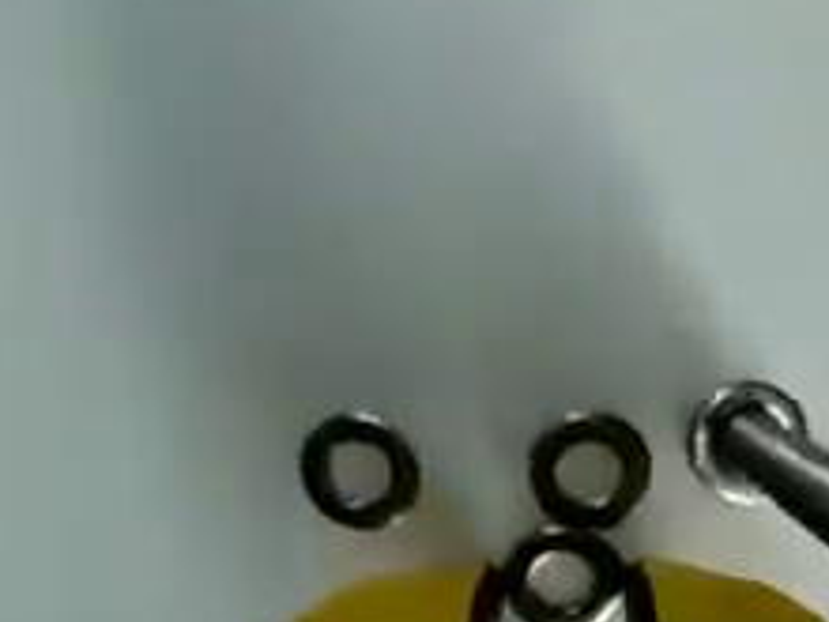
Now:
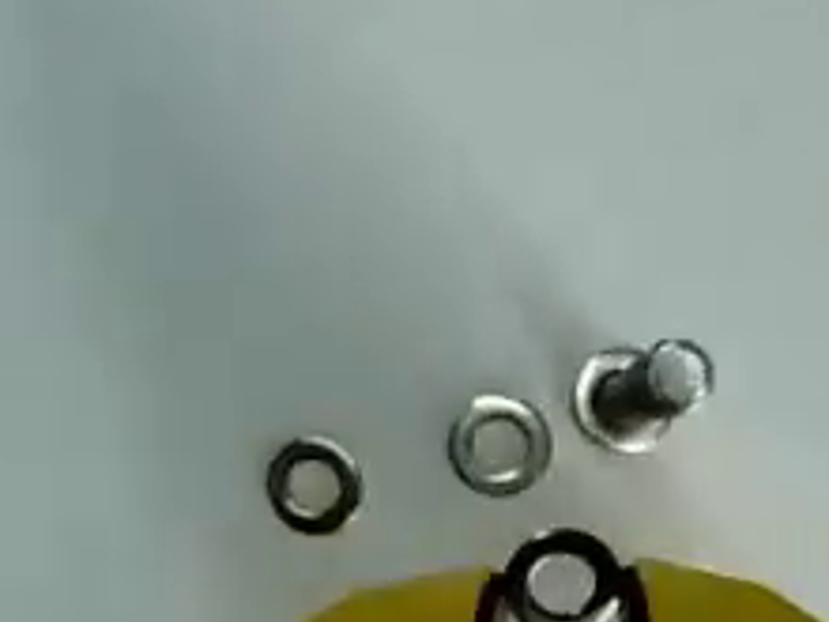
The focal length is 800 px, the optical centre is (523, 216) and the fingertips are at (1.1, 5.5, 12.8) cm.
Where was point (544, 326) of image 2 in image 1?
[667, 345]
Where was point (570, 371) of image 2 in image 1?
[691, 402]
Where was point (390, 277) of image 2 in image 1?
[490, 244]
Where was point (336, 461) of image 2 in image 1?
[389, 446]
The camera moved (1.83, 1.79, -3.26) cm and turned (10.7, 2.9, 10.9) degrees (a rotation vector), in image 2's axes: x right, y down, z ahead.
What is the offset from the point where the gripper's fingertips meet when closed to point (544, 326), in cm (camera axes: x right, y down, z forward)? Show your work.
In image 1: (667, 345)
Lens distortion: small
With the camera's turn undone = (667, 345) rotated by (-10.7, -2.9, -10.9) degrees = (668, 475)
Parallax in y = 475 - 326 = 149 px
Pixels from centre = 475 - 216 = 259 px
Depth = (focal length * move down - pixels from centre * move ahead) / parallax = (800 * 1.79 - 259 * (-3.26)) / 149 = (1432 - (-844.34)) / 149 = 2276.34 / 149 = 15.3 cm
Right of the camera = (x - centre x) * depth / focal length = (544 - 523) * 15.3 / 800 = 0.4 cm
Down from the camera = (y - centre y) * depth / focal length = (326 - 216) * 15.3 / 800 = 2.1 cm
From the fingertips = (right, down, depth) - fingertips = (0.4, 2.1, 15.3) - (1.1, 5.5, 12.8) = (-0.7, -3.4, 2.5) cm
Between the fingers? no
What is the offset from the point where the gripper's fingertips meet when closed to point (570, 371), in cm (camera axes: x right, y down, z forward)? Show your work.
In image 1: (691, 402)
Lens distortion: small
With the camera's turn undone = (691, 402) rotated by (-10.7, -2.9, -10.9) degrees = (706, 531)
Parallax in y = 531 - 371 = 160 px
Pixels from centre = 531 - 216 = 315 px
Depth = (focal length * move down - pixels from centre * move ahead) / parallax = (800 * 1.79 - 315 * (-3.26)) / 160 = (1432 - (-1026.9)) / 160 = 2458.9 / 160 = 15.4 cm
Right of the camera = (x - centre x) * depth / focal length = (570 - 523) * 15.4 / 800 = 0.9 cm
Down from the camera = (y - centre y) * depth / focal length = (371 - 216) * 15.4 / 800 = 3.0 cm
From the fingertips = (right, down, depth) - fingertips = (0.9, 3.0, 15.4) - (1.1, 5.5, 12.8) = (-0.2, -2.5, 2.6) cm
Between the fingers? no
